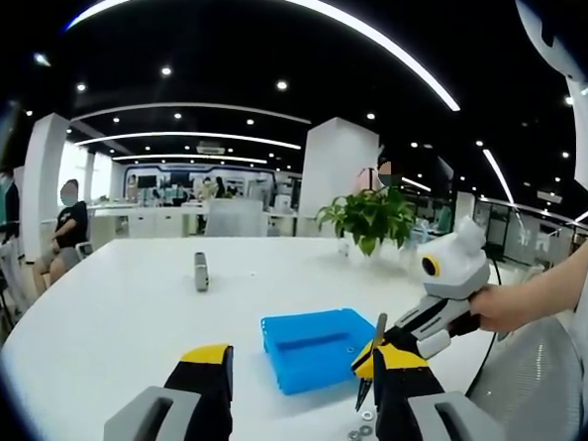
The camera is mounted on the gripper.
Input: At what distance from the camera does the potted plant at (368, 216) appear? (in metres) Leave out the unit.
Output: 0.69
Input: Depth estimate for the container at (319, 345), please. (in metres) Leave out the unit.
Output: 0.30
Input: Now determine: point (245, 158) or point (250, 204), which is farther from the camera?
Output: point (245, 158)
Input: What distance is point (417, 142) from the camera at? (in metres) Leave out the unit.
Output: 3.61
